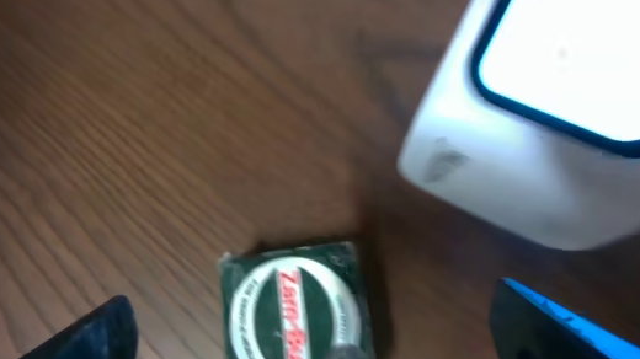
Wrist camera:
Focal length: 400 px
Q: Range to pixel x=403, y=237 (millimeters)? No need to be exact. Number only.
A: 199
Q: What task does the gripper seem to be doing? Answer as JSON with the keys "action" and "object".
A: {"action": "reaching to pick up", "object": "small green box"}
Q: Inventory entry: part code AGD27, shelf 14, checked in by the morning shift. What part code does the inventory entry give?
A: The part code in the entry is AGD27.
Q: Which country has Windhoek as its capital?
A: Namibia
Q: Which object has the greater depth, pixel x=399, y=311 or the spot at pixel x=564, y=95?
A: pixel x=399, y=311
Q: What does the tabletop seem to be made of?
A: Brown wood, or wood-look material
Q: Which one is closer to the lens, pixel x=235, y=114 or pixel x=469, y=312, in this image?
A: pixel x=469, y=312
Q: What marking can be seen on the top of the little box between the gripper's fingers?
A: It has a pale ring with a light band through it carrying red lettering that starts with "Zam".
